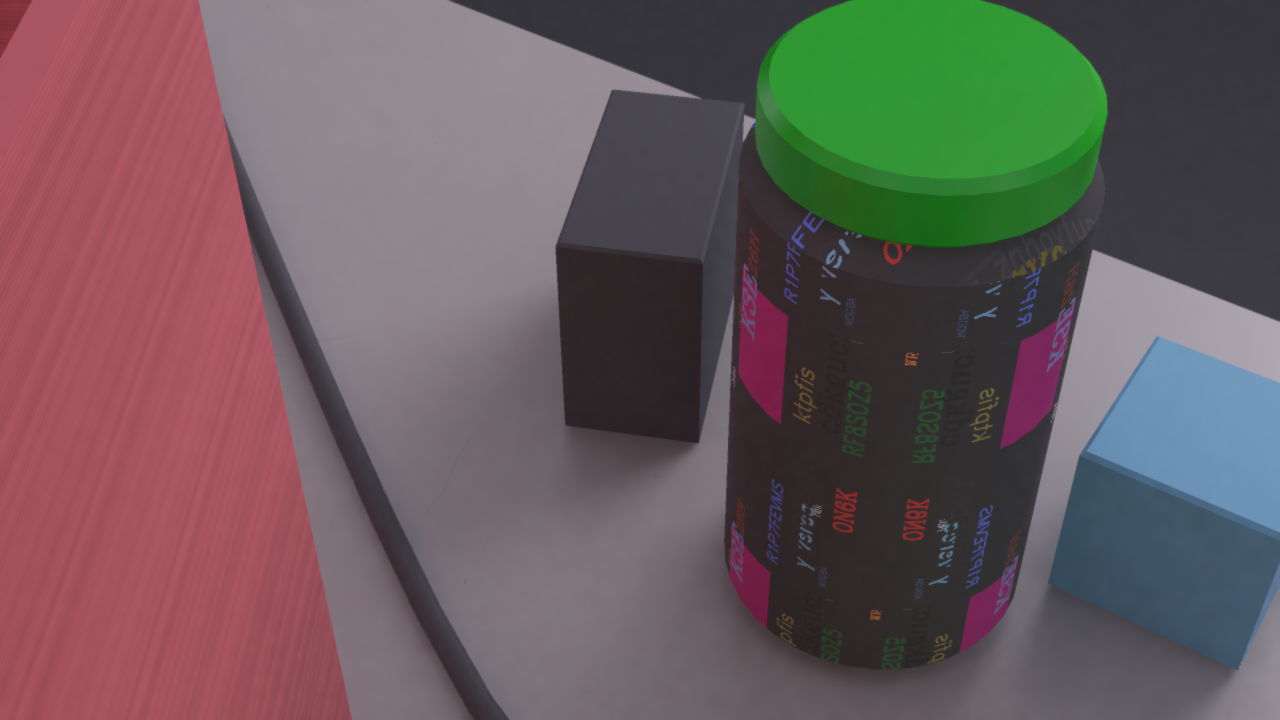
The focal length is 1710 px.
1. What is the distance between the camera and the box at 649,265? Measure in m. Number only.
0.393
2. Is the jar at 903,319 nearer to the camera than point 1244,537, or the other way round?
jar at 903,319
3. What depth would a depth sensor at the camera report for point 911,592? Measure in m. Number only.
0.355
